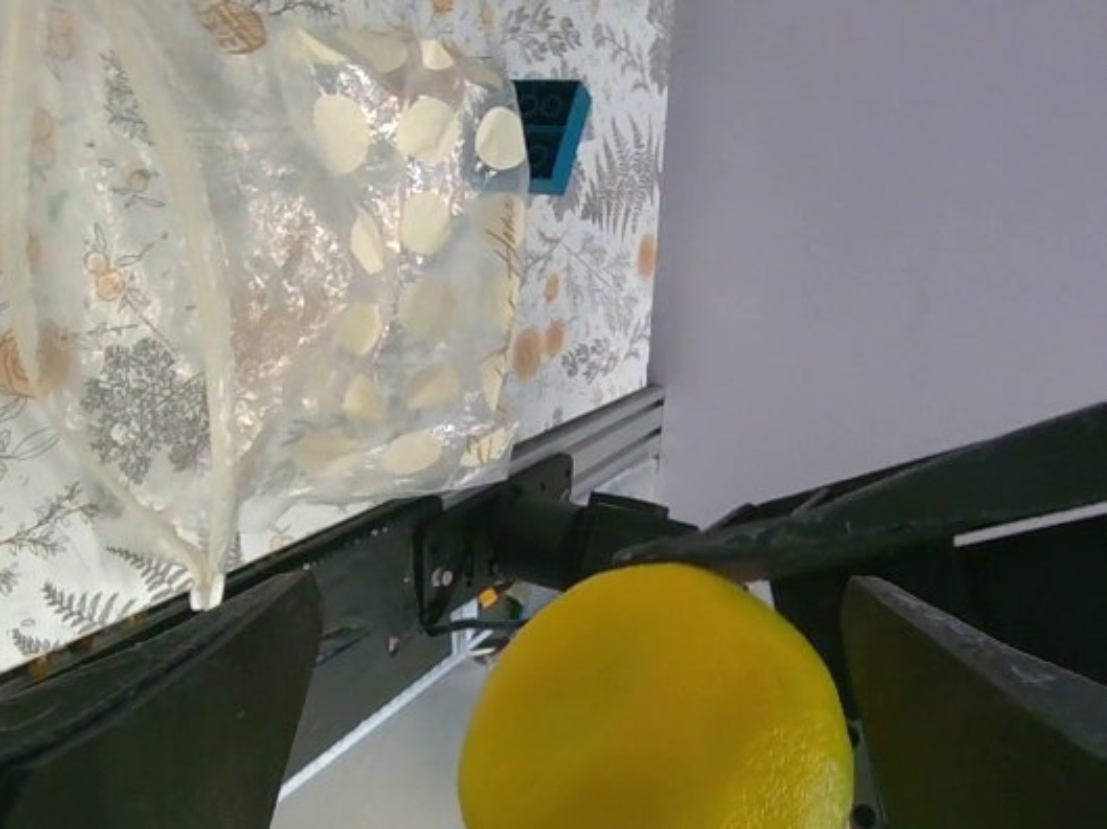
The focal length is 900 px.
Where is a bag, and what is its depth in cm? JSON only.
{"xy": [260, 174], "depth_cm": 30.3}
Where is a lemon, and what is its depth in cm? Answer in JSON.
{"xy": [653, 752], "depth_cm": 14.3}
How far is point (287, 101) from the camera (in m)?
0.32
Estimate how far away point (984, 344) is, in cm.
77.4
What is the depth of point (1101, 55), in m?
0.68
